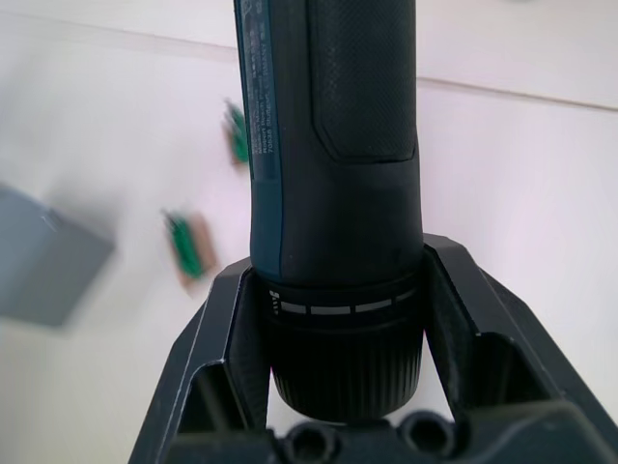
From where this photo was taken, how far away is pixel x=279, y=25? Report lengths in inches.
2.6 in
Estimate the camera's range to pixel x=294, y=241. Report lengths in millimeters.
73 mm
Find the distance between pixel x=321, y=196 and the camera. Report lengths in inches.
2.8 in
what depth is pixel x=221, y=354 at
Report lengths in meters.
0.062 m
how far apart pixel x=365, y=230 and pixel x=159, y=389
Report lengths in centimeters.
4.4 cm
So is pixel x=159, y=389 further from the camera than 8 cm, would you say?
no
